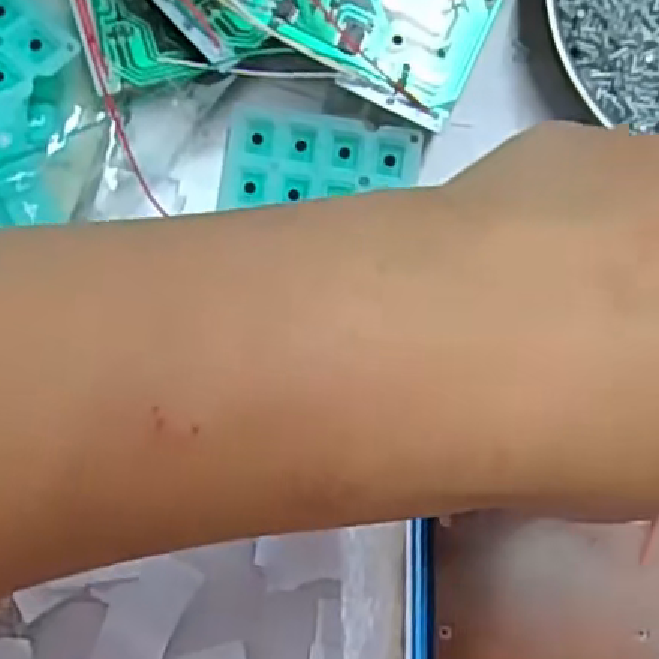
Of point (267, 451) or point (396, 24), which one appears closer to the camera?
point (267, 451)

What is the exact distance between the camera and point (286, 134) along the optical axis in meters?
0.28

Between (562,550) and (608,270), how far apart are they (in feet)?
0.38

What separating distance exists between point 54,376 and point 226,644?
17.9 cm

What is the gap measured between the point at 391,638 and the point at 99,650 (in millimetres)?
94

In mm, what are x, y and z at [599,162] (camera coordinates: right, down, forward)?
(52, -32, 171)

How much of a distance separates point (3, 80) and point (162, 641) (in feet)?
0.56

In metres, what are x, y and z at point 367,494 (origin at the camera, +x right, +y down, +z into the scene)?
(0.006, 0.024, 0.131)

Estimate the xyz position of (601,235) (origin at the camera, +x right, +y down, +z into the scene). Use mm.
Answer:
(46, -16, 153)

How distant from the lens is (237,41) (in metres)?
0.26

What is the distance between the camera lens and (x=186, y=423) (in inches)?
4.89

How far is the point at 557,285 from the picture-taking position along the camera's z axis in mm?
144

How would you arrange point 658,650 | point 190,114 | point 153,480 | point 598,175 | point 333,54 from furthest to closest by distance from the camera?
point 190,114 > point 333,54 > point 658,650 > point 598,175 > point 153,480

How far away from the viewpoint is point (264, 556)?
0.28m

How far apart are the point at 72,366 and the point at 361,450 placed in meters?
0.04

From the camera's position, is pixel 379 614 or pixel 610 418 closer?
pixel 610 418

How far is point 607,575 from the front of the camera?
238mm

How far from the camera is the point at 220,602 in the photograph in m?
0.28

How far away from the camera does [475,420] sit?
0.14 meters

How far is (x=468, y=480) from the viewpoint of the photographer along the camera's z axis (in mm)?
135

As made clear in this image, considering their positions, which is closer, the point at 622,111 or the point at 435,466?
the point at 435,466

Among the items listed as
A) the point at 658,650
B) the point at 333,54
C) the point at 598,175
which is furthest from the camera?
the point at 333,54
